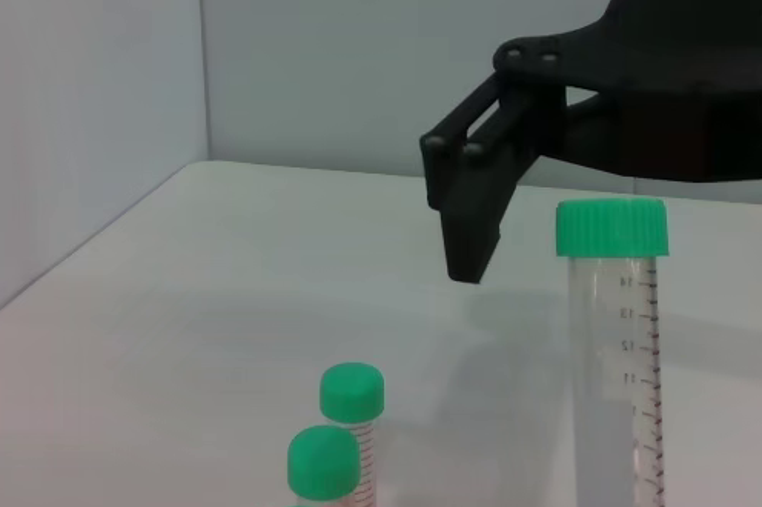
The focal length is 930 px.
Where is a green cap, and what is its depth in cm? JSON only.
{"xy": [352, 387], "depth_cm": 29.7}
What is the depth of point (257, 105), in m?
0.86
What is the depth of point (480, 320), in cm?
58.9
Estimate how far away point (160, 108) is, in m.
0.78
